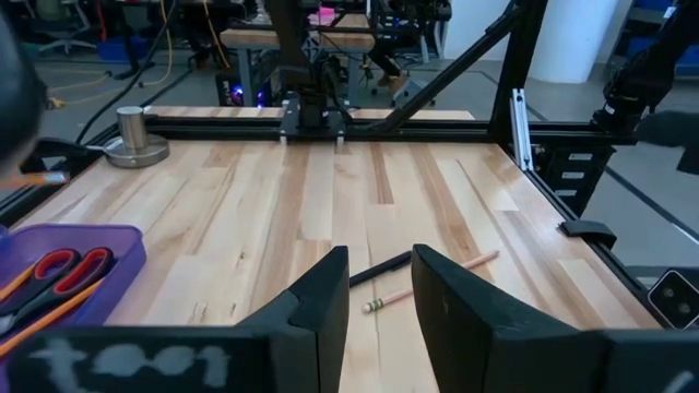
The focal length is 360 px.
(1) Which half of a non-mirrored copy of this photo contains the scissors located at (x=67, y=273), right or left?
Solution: Left
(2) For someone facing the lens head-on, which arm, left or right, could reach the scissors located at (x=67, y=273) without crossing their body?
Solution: Right
